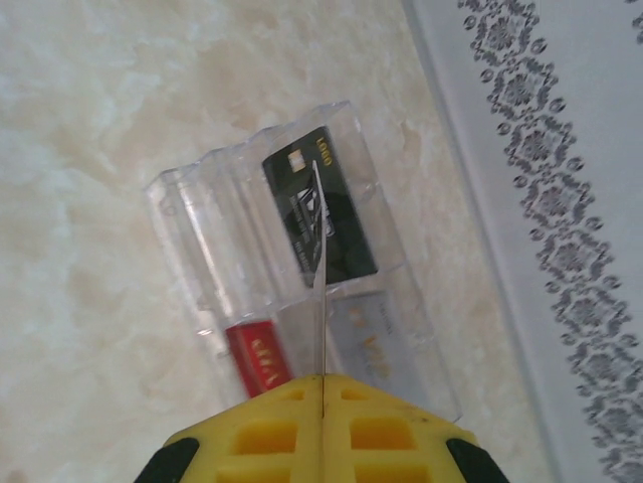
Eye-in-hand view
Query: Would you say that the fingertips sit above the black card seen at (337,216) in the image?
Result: No.
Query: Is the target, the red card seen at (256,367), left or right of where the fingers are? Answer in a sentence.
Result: Aligning the TCP with the red card seen at (256,367) requires a shift to the left.
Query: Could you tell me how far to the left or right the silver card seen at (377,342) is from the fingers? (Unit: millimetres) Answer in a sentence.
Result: For the fingers to line up with the silver card seen at (377,342), the hand should shift 34 mm right.
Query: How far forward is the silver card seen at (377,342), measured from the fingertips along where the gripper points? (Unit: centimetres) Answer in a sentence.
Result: For the fingertips to be even with the silver card seen at (377,342), the arm must advance 12.2 cm.
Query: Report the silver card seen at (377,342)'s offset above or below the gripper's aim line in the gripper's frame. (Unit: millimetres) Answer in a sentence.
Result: For the arm to point straight at the silver card seen at (377,342), its up/down shift in the tool frame is 85 mm down.
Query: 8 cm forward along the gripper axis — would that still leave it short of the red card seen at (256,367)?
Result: Yes.
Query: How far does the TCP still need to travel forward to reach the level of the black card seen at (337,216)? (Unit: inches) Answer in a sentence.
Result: Depth-wise, along the approach, the black card seen at (337,216) lies in front of the fingers by 5.6 in.
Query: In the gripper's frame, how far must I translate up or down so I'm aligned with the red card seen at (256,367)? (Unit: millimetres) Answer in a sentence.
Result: The gripper's vertical error to the red card seen at (256,367), expressed in its own frame, is 100 mm down.
